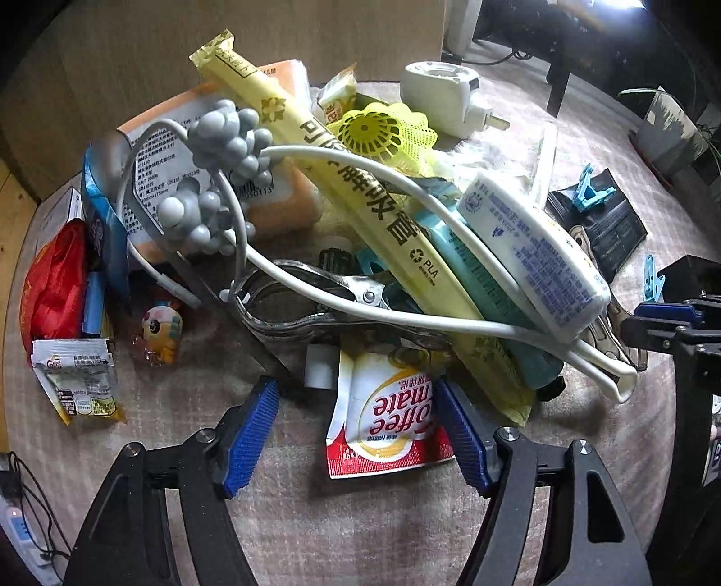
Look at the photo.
> Based on this photo, what's the distance between the spot at pixel column 541, row 501 and the spot at pixel column 551, row 347, in cm?
approximately 11 cm
> How far does the camera sit from the spot at pixel column 478, row 372, in cm?
approximately 11 cm
> What is the direct line distance between the spot at pixel column 436, row 260 and the spot at pixel column 515, row 374, in cm?
approximately 7 cm
